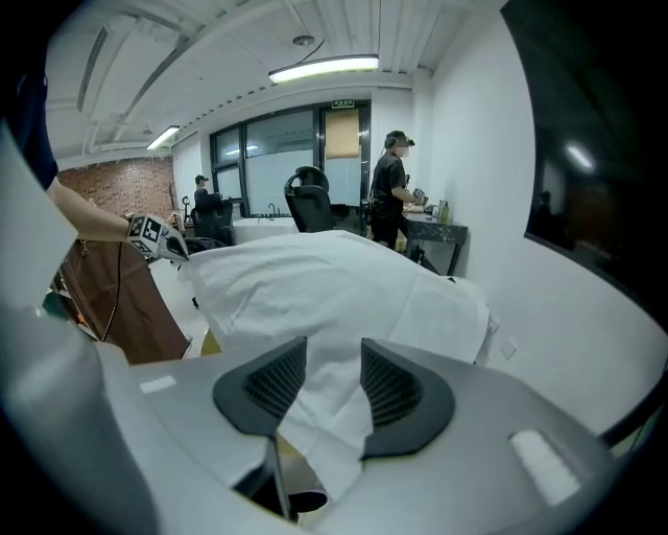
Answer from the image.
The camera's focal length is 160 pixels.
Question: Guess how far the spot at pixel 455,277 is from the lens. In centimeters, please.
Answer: Relative to the camera, the spot at pixel 455,277 sits at a depth of 97.6 cm.

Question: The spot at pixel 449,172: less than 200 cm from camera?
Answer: Yep.

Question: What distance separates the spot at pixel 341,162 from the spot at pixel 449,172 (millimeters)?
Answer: The distance of the spot at pixel 341,162 from the spot at pixel 449,172 is about 1829 mm.

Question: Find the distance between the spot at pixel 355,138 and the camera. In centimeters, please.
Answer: Measured from the camera, the spot at pixel 355,138 is 228.3 cm away.

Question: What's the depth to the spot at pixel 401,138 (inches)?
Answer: The distance between the lens and the spot at pixel 401,138 is 45.8 in.

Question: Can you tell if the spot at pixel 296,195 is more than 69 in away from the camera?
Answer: Nope.

